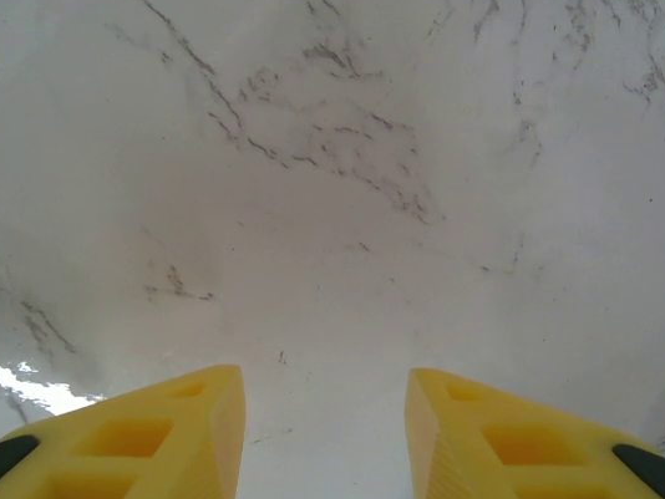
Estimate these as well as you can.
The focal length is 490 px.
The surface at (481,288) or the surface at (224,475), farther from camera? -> That's the surface at (481,288).
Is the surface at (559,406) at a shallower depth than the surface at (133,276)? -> no
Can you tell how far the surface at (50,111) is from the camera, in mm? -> I'd estimate 91 millimeters.
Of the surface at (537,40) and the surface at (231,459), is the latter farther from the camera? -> no
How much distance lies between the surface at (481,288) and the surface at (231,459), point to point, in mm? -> It comes to 86 millimeters.
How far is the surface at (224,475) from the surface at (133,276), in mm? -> They're about 47 millimeters apart.
